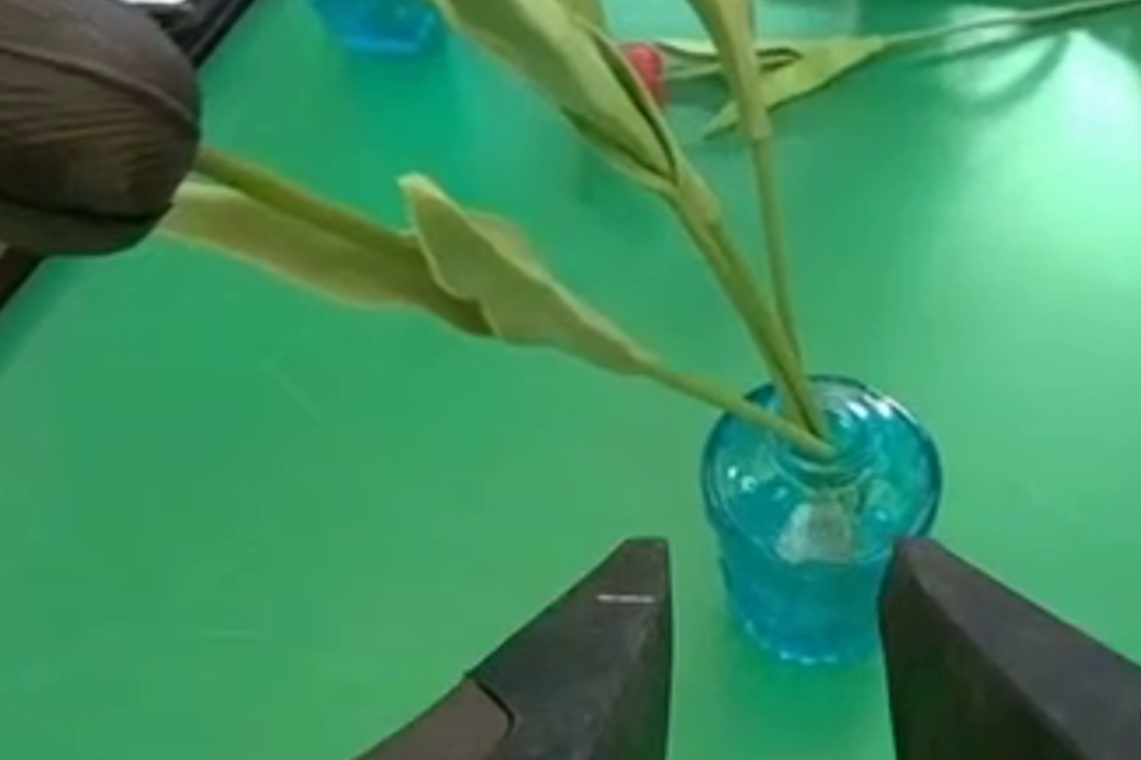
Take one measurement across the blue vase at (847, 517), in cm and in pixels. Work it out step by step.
Physical span ~ 6.7 cm
Edge pixels: (718, 548), (940, 495)
Apparent span = sqrt((940 - 718)**2 + (548 - 495)**2) = 228 px
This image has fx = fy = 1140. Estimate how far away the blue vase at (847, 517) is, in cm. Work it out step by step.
Depth = focal length * physical span / apparent span = 1140 * 6.7 / 228 = 33.5 cm
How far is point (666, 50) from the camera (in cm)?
59.0
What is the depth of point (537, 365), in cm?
47.5
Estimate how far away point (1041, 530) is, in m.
0.411
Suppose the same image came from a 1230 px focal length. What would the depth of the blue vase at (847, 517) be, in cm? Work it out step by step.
Depth = focal length * physical span / apparent span = 1230 * 6.7 / 228 = 36.1 cm
